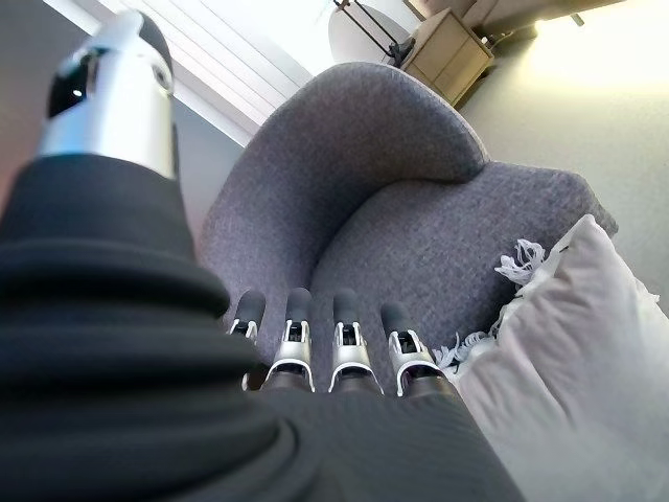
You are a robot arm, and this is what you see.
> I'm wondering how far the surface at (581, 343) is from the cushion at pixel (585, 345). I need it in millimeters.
4 millimeters
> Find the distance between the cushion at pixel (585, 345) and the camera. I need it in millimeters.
396 millimeters
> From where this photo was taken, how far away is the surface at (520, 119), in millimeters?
1315 millimeters
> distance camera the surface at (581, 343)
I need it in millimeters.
398 millimeters
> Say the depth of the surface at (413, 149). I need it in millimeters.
731 millimeters
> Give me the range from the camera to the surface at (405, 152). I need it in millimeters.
768 millimeters
